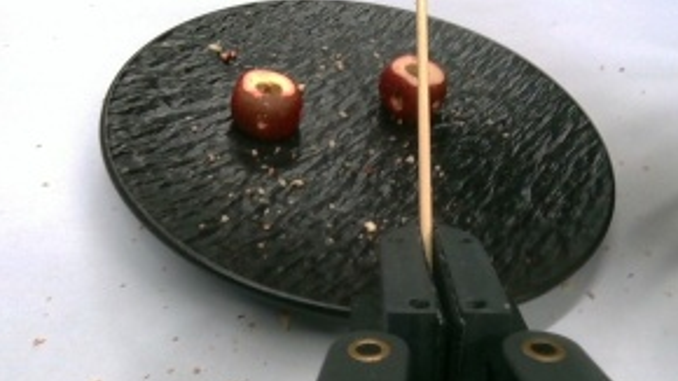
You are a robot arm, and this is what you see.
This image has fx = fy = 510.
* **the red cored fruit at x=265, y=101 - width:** 2.8 centimeters
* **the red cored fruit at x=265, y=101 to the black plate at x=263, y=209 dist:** 4.9 centimeters
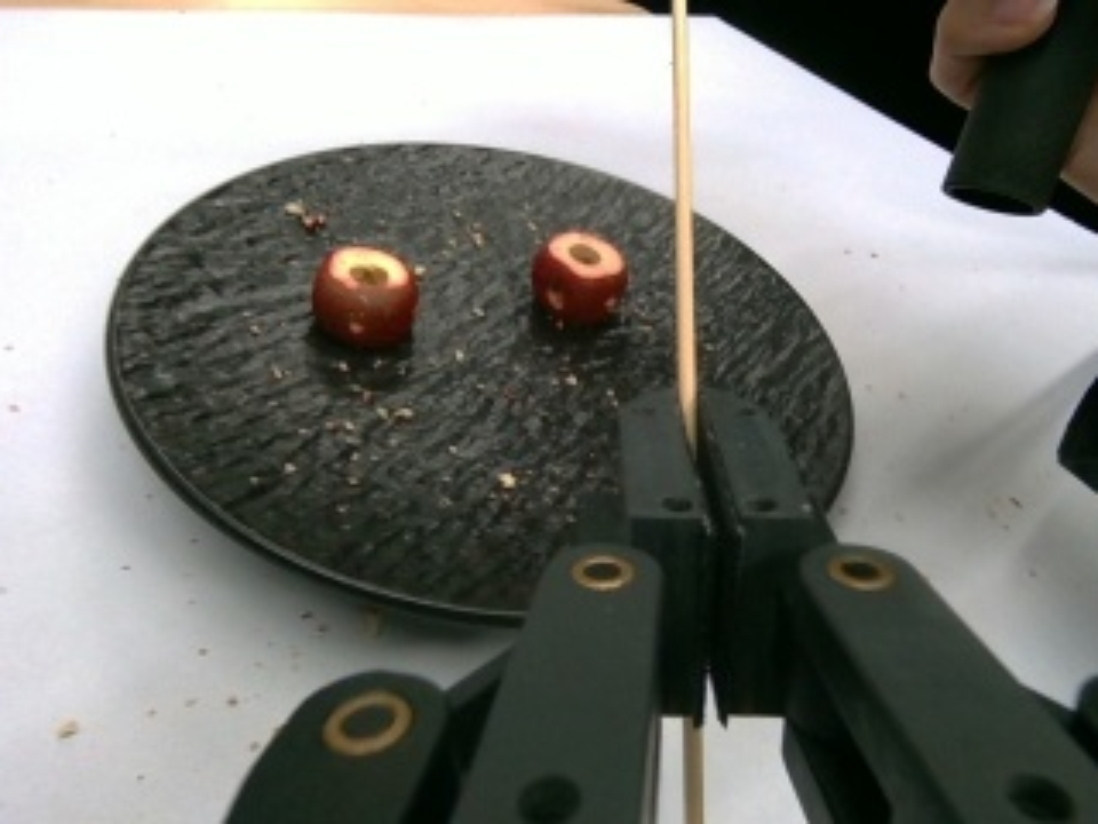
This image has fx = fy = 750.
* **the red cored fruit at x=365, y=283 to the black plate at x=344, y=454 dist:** 5.4 centimeters
